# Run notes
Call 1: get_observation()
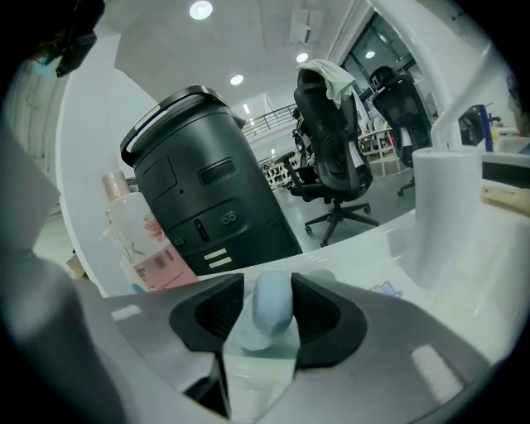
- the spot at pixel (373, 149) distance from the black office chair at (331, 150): 211 cm.
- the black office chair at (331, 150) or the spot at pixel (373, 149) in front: The black office chair at (331, 150).
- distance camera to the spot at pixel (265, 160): 569 cm.
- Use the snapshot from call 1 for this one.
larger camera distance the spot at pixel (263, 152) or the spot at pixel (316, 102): The spot at pixel (263, 152).
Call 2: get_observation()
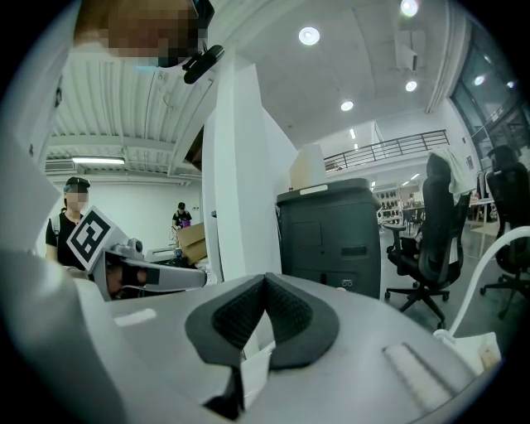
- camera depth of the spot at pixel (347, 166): 490 cm.
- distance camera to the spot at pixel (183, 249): 131 cm.
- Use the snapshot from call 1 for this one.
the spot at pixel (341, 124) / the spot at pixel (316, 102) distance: 19 cm.
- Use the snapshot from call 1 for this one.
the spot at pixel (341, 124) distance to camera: 56 cm.
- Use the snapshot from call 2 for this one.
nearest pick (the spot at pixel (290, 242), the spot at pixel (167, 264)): The spot at pixel (290, 242).
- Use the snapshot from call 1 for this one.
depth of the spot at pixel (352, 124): 57 cm.
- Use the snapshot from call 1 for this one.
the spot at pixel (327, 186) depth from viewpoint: 67 cm.
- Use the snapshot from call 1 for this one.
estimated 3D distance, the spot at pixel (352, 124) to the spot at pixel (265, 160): 547 cm.
